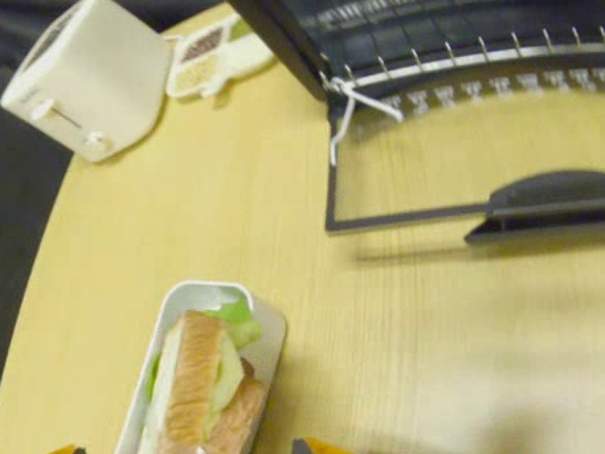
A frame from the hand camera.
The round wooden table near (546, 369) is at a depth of 191 millimetres.
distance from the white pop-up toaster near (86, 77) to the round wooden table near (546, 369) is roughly 482 millimetres
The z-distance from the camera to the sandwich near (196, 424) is 125 millimetres.
